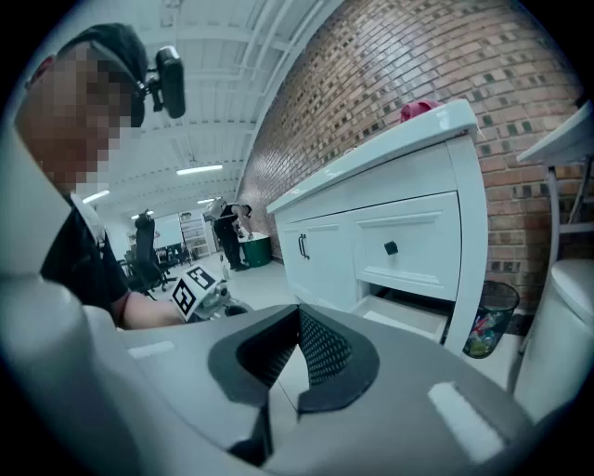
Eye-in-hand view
(1) Please tell me the depth of the point at (188, 210) as seen from the camera.
[a] 4.550m
[b] 7.717m
Solution: [a]
(2) Is it the case that the point at (406, 297) is closer to the camera than the point at (401, 305)?
[a] No
[b] Yes
Solution: [a]
(3) Tell which is farther away: the point at (326, 262) or the point at (227, 274).
[a] the point at (227, 274)
[b] the point at (326, 262)
Solution: [a]
(4) I want to know how far the point at (338, 248) is from the camera.
[a] 0.314m
[b] 0.202m
[c] 0.758m
[d] 0.488m
Solution: [d]
(5) distance from camera to the point at (306, 329)?
[a] 0.042m
[b] 0.417m
[c] 0.090m
[d] 0.194m
Solution: [c]
